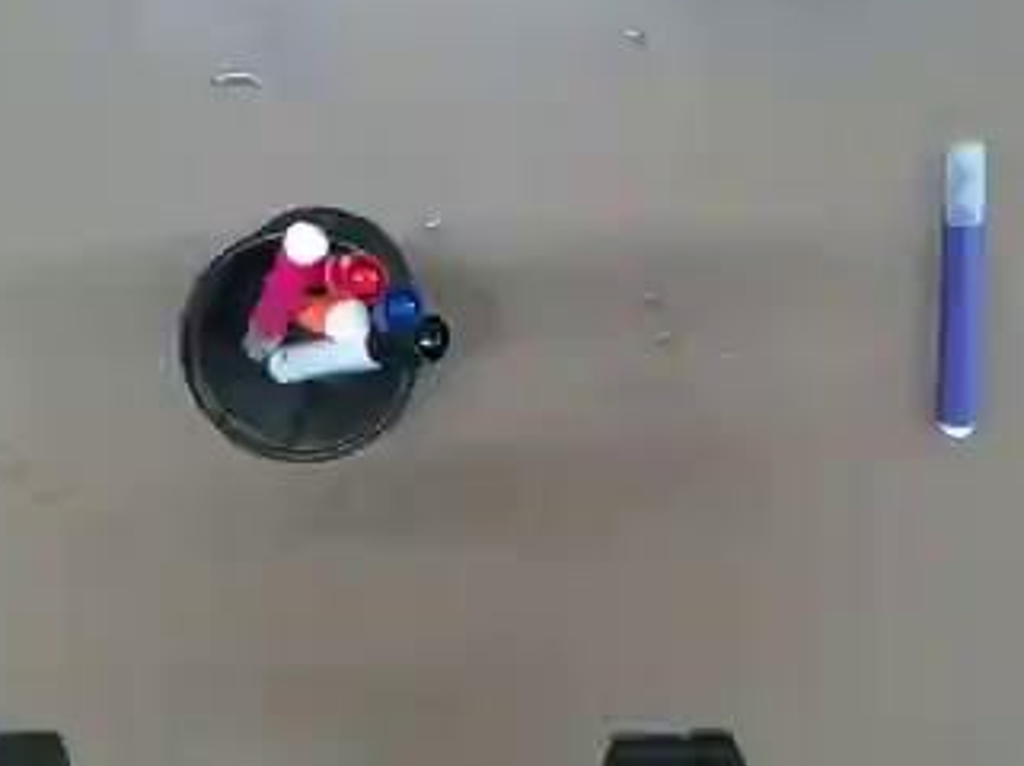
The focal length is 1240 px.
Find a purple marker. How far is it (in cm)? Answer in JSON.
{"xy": [964, 237], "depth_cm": 54.4}
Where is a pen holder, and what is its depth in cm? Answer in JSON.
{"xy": [298, 422], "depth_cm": 47.4}
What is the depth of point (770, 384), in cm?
56.6
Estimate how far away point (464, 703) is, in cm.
60.6
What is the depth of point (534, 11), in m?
0.53
